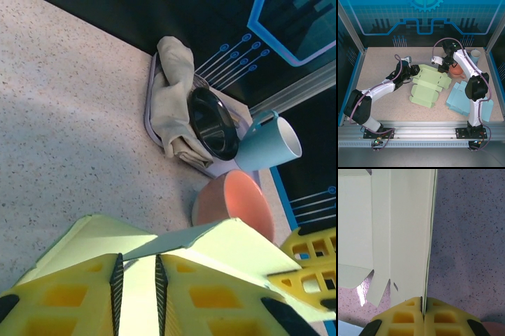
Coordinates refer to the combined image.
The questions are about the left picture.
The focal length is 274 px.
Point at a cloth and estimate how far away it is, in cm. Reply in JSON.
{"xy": [174, 91], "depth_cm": 41.4}
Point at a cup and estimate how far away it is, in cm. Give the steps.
Location: (268, 144)
Edges: (238, 151), (293, 130)
Size in pixels = √((293 - 238)² + (151 - 130)²) = 59 px
Physical size ≈ 11.1 cm
Distance = focal length × physical size / size in pixels = 274 × 11.1 / 59 = 51.5 cm
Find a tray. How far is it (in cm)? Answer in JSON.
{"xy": [148, 107], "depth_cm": 41.8}
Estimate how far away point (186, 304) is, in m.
0.06
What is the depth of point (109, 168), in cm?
34.1
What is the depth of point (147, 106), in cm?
42.2
